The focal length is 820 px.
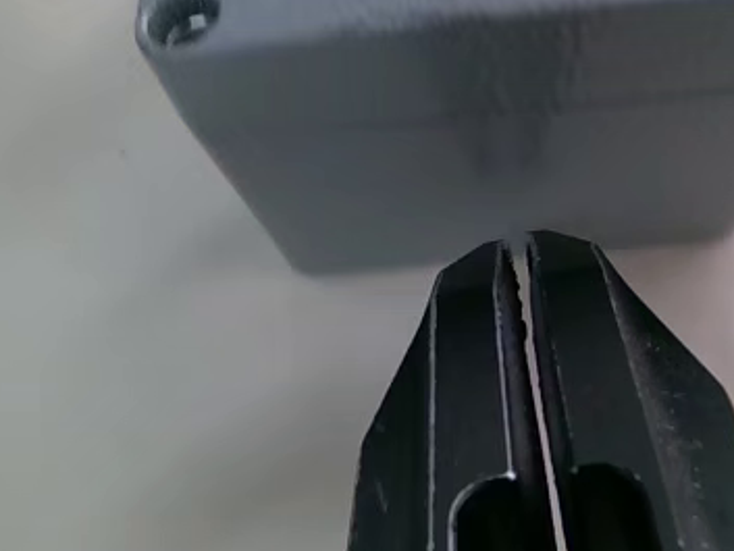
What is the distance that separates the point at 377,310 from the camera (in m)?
0.111

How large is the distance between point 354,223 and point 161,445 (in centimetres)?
3.7

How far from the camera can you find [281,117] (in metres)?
0.080

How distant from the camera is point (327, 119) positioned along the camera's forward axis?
0.080 metres

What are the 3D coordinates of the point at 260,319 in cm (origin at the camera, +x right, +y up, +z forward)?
(-1.4, -0.6, 11.2)

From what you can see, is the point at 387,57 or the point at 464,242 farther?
the point at 464,242

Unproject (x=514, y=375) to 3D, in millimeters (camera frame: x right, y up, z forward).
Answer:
(13, -9, 70)

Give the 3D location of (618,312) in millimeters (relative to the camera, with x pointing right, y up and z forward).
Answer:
(23, -3, 74)

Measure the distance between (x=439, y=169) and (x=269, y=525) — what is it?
0.048 meters

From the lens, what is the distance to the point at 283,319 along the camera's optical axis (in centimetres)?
11.2

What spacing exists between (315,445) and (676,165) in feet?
0.183

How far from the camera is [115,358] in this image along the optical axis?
0.369ft

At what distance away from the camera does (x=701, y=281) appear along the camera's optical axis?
10.6 centimetres

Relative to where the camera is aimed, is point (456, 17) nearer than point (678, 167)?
Yes

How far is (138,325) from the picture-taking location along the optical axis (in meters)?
0.114

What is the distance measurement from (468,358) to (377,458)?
12 millimetres

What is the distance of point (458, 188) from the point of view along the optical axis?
95 millimetres

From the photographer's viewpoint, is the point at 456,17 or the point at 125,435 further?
the point at 125,435

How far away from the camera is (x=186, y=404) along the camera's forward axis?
0.359 feet

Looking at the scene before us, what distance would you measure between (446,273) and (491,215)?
0.014 metres
